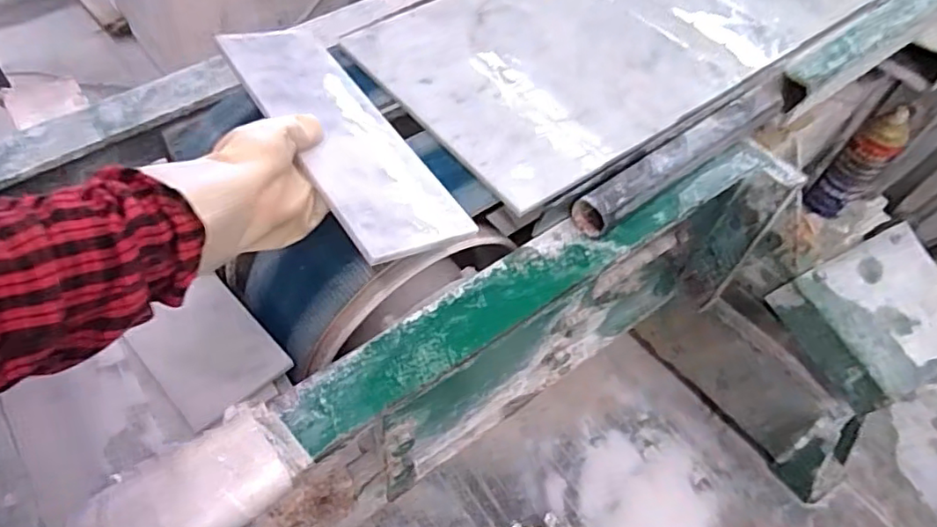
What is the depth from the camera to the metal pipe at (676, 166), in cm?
58.9
